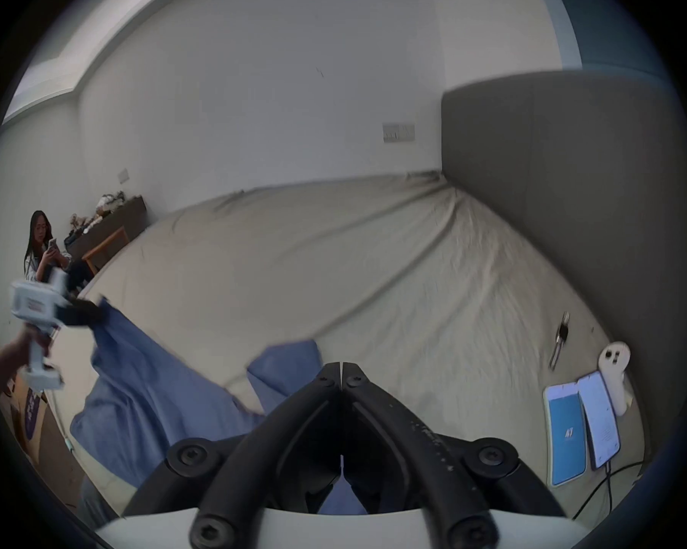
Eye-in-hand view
**depth from camera for point (426, 160)
Answer in m.**
The z-distance from the camera to point (426, 160) is 1.077 m.

**Measure how far point (330, 88) and point (176, 215) are from each other. Answer in m.**
Between point (330, 88) and point (176, 215), the distance is 1.248 m.

**Estimate how far from the lens point (406, 215) is. Answer in m.**
The range from the camera to point (406, 215) is 0.647 m.

**Which of the two, point (349, 330) or point (330, 88), is further from the camera?**
Out of point (349, 330) and point (330, 88), the one further from the camera is point (330, 88).

**Say the depth of point (176, 215). Answer in m.**
Measured from the camera, point (176, 215) is 1.153 m away.

**does the camera sit more than 0.4 m from point (379, 138)**
Yes

**Measure the straight-line distance from point (406, 215) to point (426, 160). Answer in m.**
The distance of point (406, 215) from point (426, 160) is about 0.700 m.

